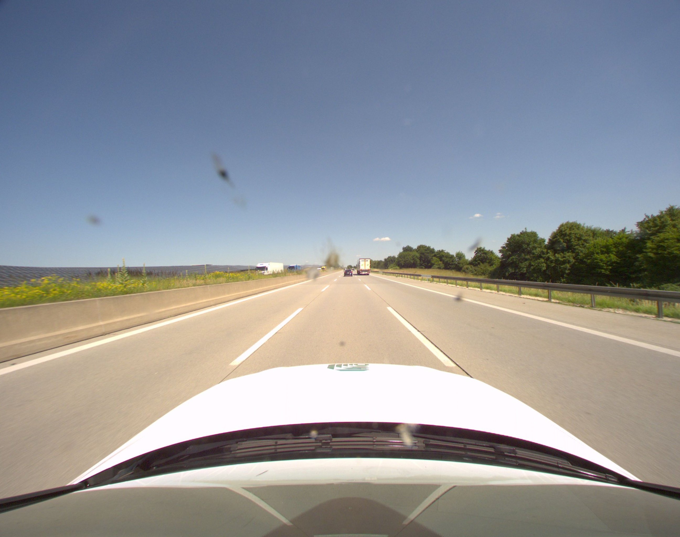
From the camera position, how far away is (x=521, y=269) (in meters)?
51.6

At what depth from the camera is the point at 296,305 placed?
36.7 feet

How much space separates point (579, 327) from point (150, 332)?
10.8 metres

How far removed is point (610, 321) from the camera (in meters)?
6.91

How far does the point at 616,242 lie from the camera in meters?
38.6

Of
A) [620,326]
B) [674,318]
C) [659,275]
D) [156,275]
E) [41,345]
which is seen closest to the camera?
[41,345]

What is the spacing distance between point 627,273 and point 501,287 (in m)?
35.2

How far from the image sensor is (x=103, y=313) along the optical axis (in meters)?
6.46

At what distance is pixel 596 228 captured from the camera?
1806 inches

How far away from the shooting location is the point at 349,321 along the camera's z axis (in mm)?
7570

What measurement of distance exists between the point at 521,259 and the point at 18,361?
63771mm

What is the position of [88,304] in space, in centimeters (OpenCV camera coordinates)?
(-615, 88, 611)

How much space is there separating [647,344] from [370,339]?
5.44 meters

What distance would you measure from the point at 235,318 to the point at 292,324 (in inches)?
90.3

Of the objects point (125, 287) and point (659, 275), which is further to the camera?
point (659, 275)

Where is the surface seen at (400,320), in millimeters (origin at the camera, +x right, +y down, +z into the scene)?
(1650, 1555, 7549)

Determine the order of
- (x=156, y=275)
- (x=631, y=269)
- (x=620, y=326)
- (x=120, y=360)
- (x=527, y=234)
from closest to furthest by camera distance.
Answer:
(x=120, y=360) < (x=620, y=326) < (x=156, y=275) < (x=631, y=269) < (x=527, y=234)

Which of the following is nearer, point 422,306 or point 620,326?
point 620,326

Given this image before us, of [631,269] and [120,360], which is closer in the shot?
[120,360]

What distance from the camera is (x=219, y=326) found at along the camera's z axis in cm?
728

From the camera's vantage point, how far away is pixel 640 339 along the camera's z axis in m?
5.14

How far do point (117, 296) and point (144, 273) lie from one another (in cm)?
267

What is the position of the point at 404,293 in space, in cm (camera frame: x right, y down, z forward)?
(368, 160, 1564)
